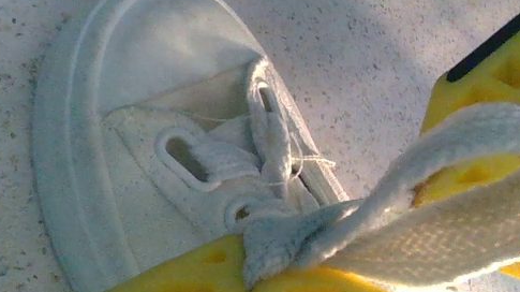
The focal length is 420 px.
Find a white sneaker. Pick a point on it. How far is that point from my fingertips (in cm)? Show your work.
Where the fingertips would meet: pixel (249, 263), depth: about 9.3 cm
White sneaker: pixel (171, 127), depth: about 13.0 cm
Ahead = object depth - fingertip depth = 13.0 - 9.3 = 3.7 cm
Right of the fingertips: about -2.4 cm
Down from the fingertips: about -2.9 cm
Distance = sqrt(ahead^2 + right^2 + down^2) = sqrt(3.7^2 + (-2.4)^2 + (-2.9)^2) = 5.3 cm
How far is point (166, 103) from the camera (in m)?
0.13
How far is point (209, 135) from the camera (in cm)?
13.5
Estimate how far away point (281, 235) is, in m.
0.07
